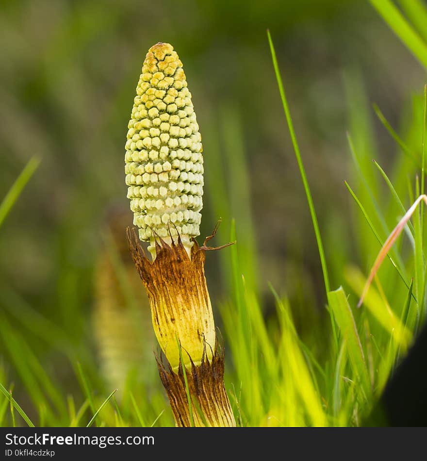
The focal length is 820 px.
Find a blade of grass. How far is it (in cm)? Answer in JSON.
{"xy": [303, 180], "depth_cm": 26.4}
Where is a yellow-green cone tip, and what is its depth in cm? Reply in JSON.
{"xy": [164, 152], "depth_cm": 23.7}
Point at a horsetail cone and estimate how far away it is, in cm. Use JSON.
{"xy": [174, 238], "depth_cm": 25.1}
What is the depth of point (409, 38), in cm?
27.5
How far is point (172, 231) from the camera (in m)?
0.25
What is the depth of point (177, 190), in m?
0.24
